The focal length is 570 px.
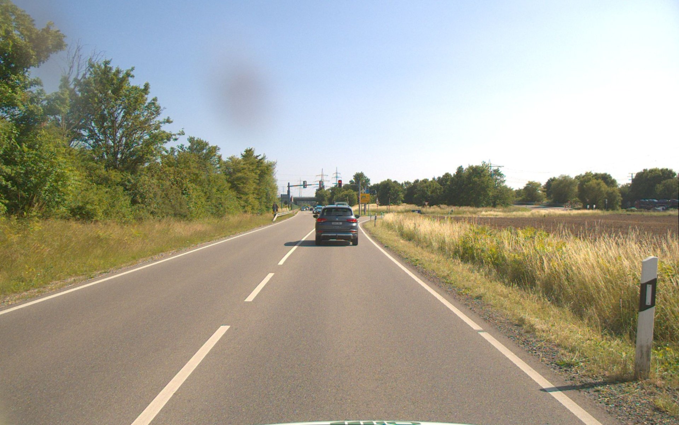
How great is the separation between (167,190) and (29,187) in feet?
49.4

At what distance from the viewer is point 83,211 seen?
68.3ft

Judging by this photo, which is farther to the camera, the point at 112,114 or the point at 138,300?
the point at 112,114

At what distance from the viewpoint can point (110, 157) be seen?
26.2 metres

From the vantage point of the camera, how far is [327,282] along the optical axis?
11.8 meters

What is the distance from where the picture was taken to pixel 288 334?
22.7ft

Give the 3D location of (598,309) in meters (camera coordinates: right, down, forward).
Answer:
(3.97, 1.50, 8.95)

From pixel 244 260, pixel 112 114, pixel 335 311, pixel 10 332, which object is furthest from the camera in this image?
pixel 112 114

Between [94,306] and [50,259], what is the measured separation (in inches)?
188

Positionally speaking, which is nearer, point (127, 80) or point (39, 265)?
point (39, 265)

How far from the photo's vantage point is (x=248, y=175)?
60495 millimetres

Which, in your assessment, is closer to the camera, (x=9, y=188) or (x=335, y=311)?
(x=335, y=311)

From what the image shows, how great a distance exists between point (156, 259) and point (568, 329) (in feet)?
42.2

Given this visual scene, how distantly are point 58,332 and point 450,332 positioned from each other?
4.80m

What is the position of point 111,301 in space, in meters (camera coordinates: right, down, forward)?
(-3.74, 1.41, 9.14)

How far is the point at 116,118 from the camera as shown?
88.3 ft

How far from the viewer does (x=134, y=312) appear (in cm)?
815

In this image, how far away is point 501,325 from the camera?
25.1ft

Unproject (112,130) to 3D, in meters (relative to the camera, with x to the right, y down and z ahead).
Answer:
(-11.10, -3.56, 27.28)

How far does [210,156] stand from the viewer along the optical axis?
184ft

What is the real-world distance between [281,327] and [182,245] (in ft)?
53.4

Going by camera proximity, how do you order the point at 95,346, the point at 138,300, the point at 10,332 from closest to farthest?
the point at 95,346, the point at 10,332, the point at 138,300

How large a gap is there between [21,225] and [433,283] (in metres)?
11.9
